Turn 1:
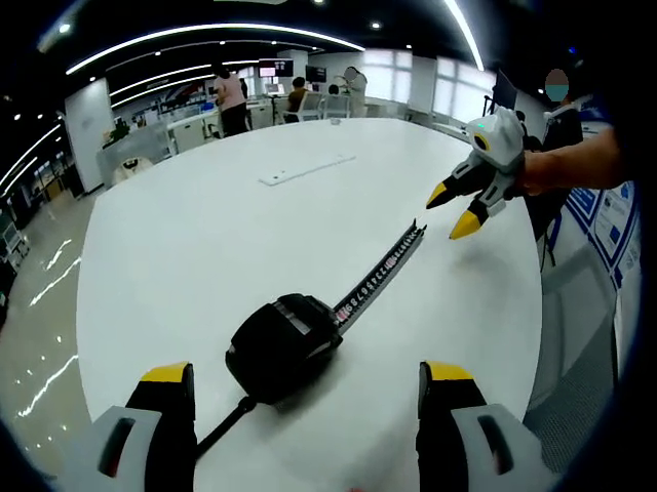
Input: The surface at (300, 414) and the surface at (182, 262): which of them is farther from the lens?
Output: The surface at (182, 262)
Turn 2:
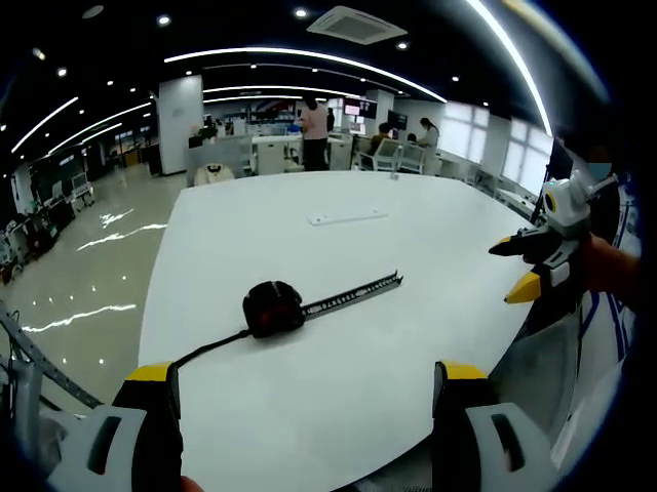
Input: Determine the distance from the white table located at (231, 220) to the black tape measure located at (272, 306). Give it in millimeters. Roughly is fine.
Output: 436 mm
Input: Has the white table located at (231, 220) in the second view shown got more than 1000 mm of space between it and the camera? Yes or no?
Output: No
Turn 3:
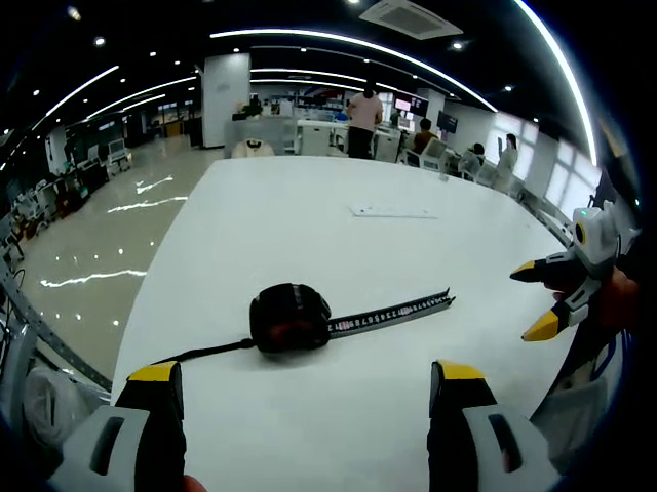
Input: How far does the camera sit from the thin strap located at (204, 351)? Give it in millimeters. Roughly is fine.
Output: 231 mm
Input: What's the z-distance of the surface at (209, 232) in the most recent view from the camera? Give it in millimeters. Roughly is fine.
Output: 413 mm
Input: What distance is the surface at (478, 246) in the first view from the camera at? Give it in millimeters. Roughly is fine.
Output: 298 mm
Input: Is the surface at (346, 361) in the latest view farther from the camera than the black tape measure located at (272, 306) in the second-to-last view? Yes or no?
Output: No
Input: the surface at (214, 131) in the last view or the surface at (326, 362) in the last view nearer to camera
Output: The surface at (326, 362) in the last view
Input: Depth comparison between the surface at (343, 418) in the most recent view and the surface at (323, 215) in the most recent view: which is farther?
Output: The surface at (323, 215) in the most recent view
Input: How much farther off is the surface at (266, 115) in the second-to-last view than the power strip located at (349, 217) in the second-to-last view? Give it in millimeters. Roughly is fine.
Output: 4276 mm
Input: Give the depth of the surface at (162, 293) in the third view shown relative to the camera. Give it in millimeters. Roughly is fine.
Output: 285 mm
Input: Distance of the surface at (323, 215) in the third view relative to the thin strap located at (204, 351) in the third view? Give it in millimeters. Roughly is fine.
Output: 381 mm
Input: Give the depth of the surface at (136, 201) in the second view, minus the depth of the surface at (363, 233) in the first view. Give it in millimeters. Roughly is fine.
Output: 2521 mm
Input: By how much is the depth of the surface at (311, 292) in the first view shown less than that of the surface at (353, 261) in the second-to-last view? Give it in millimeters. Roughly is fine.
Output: 269 mm
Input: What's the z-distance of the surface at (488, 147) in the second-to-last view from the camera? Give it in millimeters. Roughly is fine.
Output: 3894 mm
